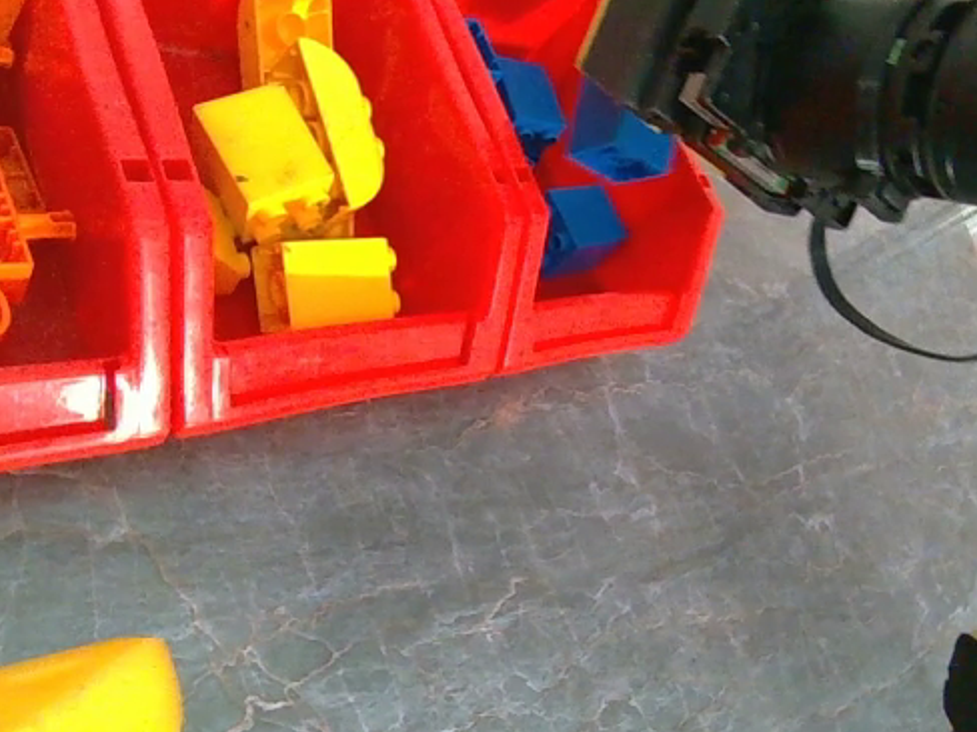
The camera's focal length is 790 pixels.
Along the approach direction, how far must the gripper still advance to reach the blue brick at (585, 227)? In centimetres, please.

29.7 cm more.

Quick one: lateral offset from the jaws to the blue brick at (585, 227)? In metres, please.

About 0.012 m right, I think.

